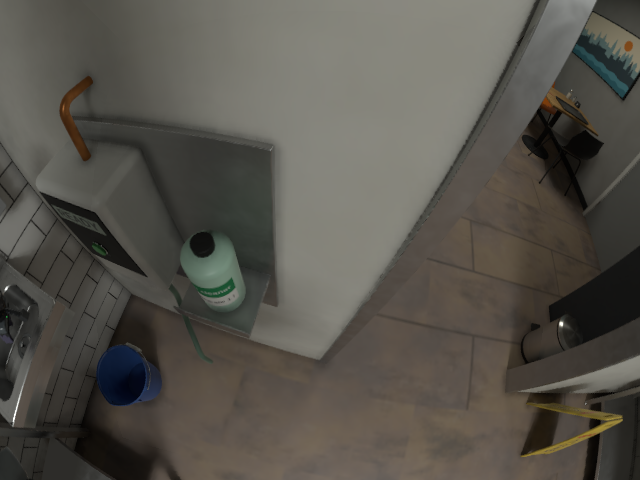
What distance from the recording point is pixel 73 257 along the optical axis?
0.922 metres

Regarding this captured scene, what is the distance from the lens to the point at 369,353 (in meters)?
1.434

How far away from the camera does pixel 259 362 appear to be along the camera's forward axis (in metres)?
1.348

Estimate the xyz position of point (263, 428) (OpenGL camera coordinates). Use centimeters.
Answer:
(-26.9, -89.8, -117.4)

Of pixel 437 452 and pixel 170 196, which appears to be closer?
pixel 170 196

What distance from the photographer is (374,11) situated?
0.179 meters

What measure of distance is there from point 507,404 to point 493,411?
0.119m

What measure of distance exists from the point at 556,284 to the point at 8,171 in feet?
10.518

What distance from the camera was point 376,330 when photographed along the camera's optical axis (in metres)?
1.505

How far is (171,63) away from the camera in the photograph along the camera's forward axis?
25.1 cm

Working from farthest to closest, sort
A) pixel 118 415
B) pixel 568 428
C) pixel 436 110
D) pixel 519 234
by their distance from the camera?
1. pixel 519 234
2. pixel 568 428
3. pixel 118 415
4. pixel 436 110

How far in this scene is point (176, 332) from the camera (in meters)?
1.363

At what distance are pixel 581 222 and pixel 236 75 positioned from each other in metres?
3.534

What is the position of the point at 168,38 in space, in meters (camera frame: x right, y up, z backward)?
(-0.158, 0.210, -0.224)

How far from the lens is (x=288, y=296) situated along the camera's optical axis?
2.371 feet

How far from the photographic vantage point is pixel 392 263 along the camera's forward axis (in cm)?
47.0

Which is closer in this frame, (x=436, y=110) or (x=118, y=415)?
(x=436, y=110)

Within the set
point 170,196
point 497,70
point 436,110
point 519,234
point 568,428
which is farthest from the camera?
point 519,234

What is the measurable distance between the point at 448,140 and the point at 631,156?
3402 mm

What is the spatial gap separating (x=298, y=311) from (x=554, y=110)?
4.055 metres

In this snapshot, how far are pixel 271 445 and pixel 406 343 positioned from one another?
882mm

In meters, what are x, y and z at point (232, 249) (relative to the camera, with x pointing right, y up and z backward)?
(-0.136, -0.015, -0.440)
